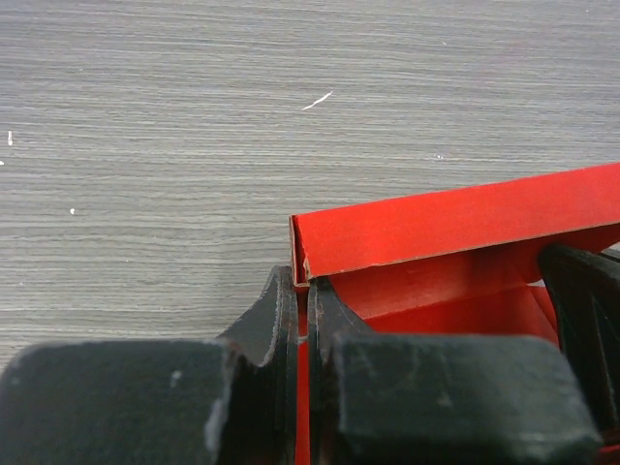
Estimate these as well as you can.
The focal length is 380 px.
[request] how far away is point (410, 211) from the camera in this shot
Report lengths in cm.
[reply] 12.1 cm
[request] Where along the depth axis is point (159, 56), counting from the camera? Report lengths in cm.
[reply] 25.3 cm
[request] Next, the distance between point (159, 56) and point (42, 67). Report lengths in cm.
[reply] 7.3 cm
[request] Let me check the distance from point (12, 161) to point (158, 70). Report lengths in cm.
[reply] 10.2 cm
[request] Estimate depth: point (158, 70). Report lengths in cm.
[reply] 24.8 cm
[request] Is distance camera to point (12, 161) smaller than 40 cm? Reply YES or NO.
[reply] YES
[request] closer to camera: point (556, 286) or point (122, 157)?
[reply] Point (556, 286)
